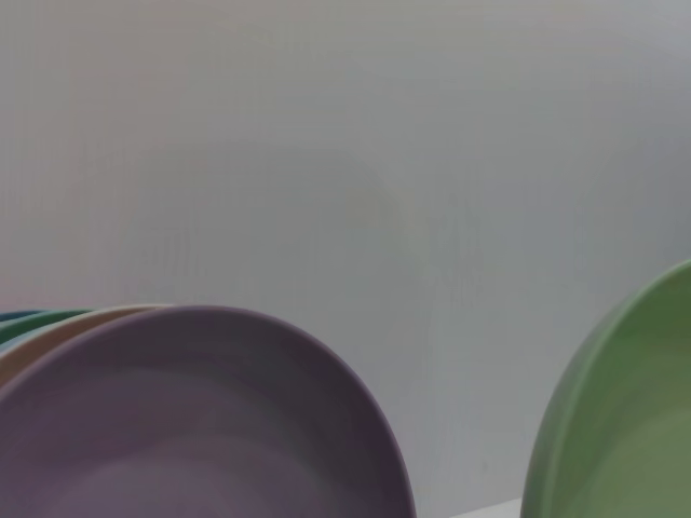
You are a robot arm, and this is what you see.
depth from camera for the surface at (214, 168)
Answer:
about 46.1 centimeters
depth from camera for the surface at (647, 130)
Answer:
about 61.0 centimeters
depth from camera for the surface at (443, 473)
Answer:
about 52.7 centimeters
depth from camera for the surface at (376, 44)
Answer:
about 50.8 centimeters
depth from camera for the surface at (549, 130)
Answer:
about 56.9 centimeters
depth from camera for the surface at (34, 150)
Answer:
about 41.8 centimeters
